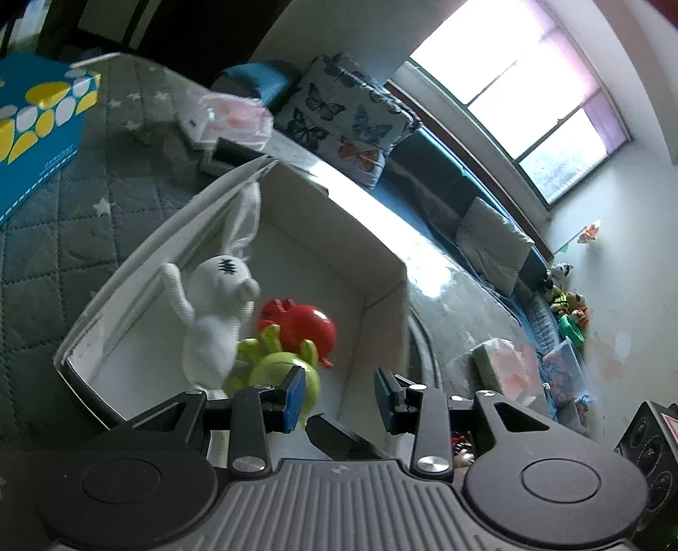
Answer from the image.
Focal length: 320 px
What's the camera depth reading for the plastic-wrapped pack @ [229, 119] in m? Just the number.
Answer: 0.328
Where along the depth axis is the red round toy @ [309, 331], counting from the camera in m? Just the number.
Answer: 0.237
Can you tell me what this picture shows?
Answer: It shows a robot gripper reaching toward an open white container with a few small toys inside, in a room with a sofa and a window.
What's the z-distance of the butterfly cushion @ [343, 119] from the camera in m? Just the number.
Answer: 1.361
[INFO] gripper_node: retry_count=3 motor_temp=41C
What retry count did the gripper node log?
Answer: The gripper node logged a retry count of 3.
I'm trying to tell which is farther from the camera, the point @ [369, 250] or the white knitted rabbit @ [216, 305].
Answer: point @ [369, 250]
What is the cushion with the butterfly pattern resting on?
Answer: The butterfly cushion is resting on the blue sofa.
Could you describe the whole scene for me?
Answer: A black gripper is in the foreground, in front of a pale open container holding a white long-eared toy, a red one and a green one. Around it are a grey quilted cover with stars and a blue box with yellow and white spots. Farther back there is a blue sofa with cushions beneath a bright window, with more toys in the corner.
